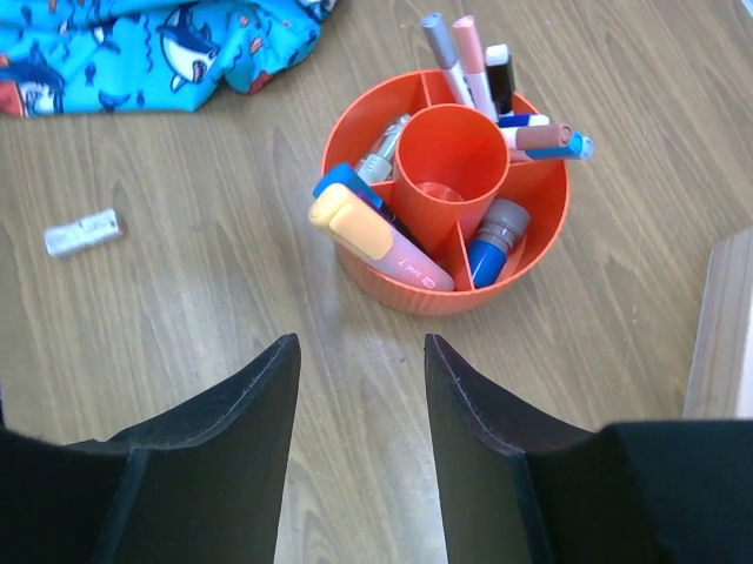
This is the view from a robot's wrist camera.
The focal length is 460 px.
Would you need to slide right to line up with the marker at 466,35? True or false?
true
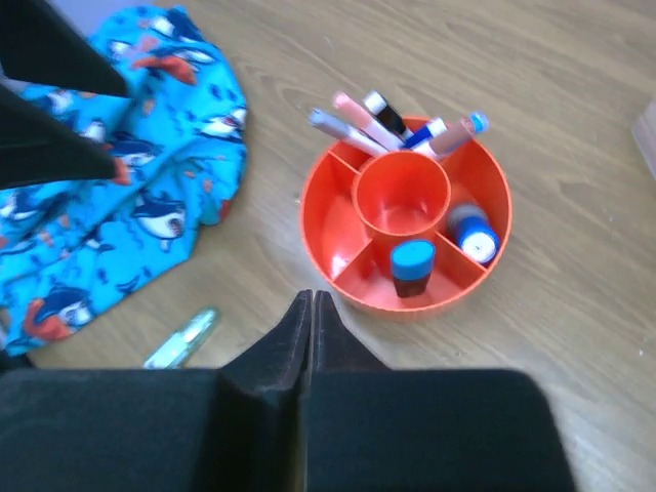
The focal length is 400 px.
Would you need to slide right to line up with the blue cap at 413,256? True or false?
true
